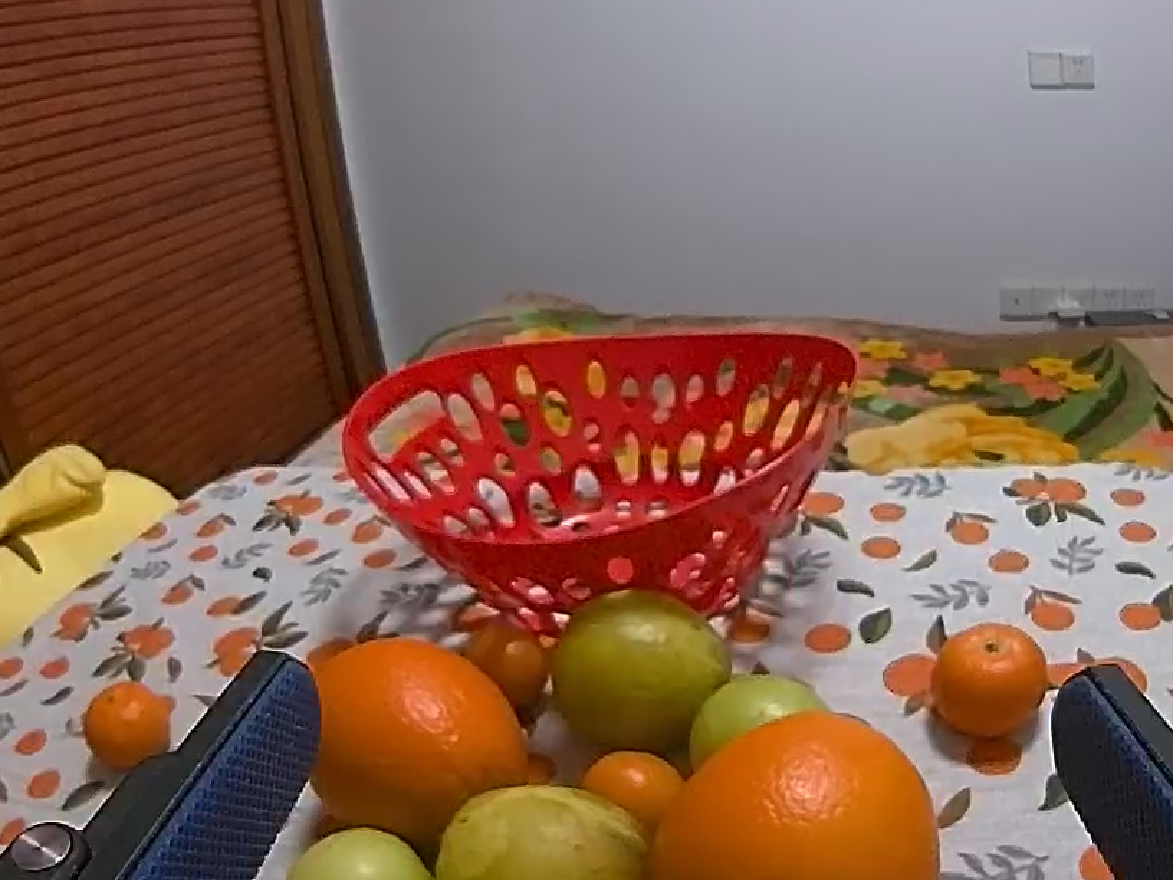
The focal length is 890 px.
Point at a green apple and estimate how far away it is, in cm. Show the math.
Pixel: (746, 702)
Endpoints: (689, 736), (802, 683)
Size in the image = √((802 - 689)² + (736 - 683)²) = 125 px
True size ≈ 4.2 cm
Distance from the camera = focal length × true size / size in the image = 890 × 4.2 / 125 = 29.9 cm
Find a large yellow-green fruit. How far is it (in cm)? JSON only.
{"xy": [538, 864], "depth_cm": 21.8}
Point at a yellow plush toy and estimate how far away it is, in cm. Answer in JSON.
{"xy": [66, 515], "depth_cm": 73.6}
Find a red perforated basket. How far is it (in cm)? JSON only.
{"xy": [578, 469], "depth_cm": 51.8}
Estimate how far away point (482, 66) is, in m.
2.27
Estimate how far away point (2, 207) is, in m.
0.79
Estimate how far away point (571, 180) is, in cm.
235.4
